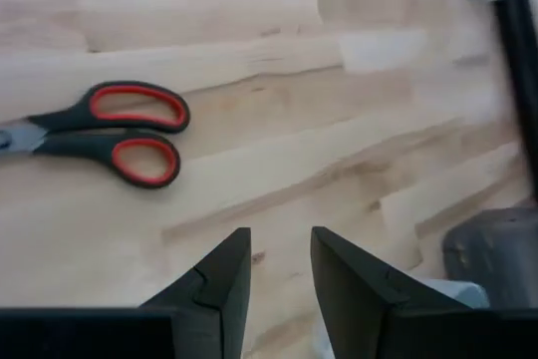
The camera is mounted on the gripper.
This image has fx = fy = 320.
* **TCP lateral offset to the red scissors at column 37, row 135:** 14.9 centimeters left
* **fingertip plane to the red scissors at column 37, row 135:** 10.6 centimeters
